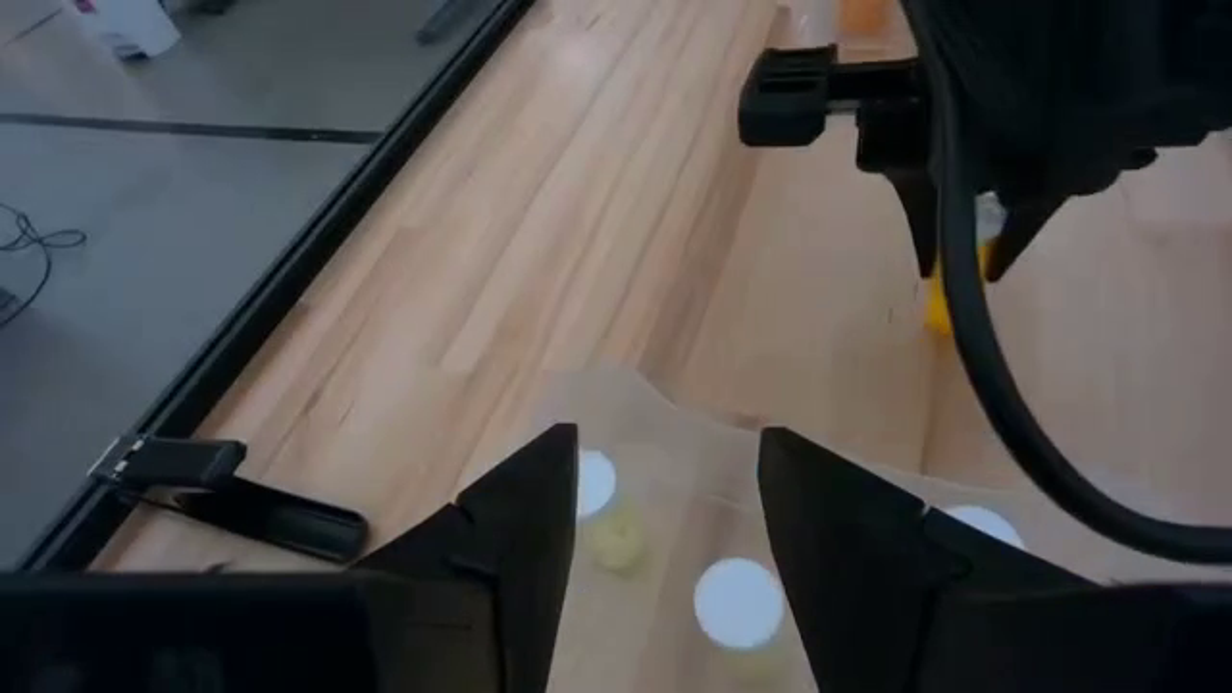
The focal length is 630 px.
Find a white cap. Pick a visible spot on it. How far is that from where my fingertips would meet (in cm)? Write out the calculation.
Where the fingertips would meet: pixel (678, 463), depth ≈ 11.0 cm
White cap: pixel (738, 593), depth ≈ 18.0 cm
Ahead = object depth - fingertip depth = 18.0 - 11.0 = 7.0 cm
Right of the fingertips ≈ 2.4 cm
Down from the fingertips ≈ 5.0 cm
Total distance = sqrt(ahead^2 + right^2 + down^2) = sqrt(7.0^2 + 2.4^2 + 5.0^2) = 8.9 cm
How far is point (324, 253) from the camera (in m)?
0.426
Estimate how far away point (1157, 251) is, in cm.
30.2
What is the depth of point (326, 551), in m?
0.280
